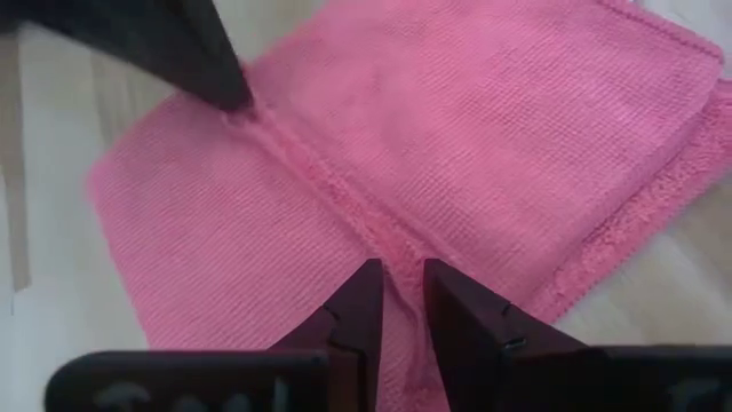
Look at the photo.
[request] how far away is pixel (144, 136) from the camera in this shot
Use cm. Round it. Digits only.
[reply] 17
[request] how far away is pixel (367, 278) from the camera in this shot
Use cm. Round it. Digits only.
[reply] 9
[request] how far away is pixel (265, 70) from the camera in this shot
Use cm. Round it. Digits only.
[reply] 17
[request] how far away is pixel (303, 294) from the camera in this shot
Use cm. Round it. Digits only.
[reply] 13
